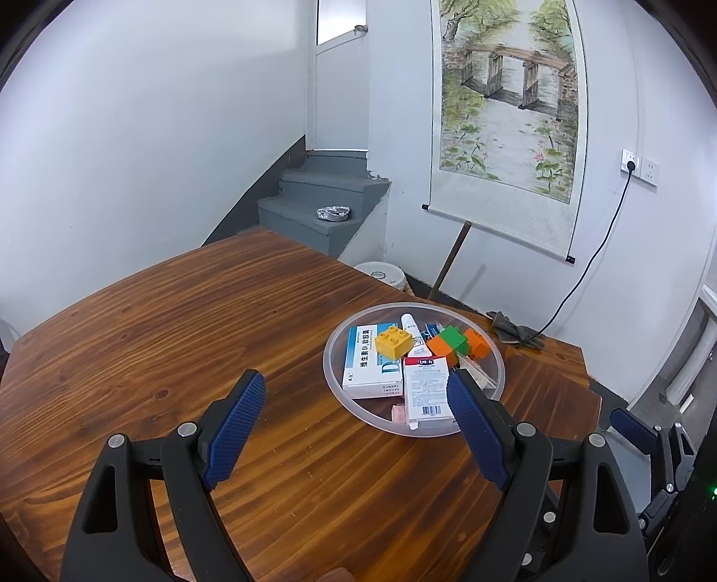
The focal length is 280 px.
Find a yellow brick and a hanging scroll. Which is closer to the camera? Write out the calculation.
Yellow brick: at (393, 341), depth ≈ 29.8 cm
Hanging scroll: at (506, 112), depth ≈ 82.3 cm
Comparison: 29.8 < 82.3
Closer: yellow brick
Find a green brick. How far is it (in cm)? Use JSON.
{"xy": [453, 338], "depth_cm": 30.4}
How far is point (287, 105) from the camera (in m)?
1.713
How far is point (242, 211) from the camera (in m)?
1.915
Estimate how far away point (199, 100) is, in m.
1.266
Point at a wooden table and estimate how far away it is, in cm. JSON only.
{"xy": [179, 323], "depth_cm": 42.9}
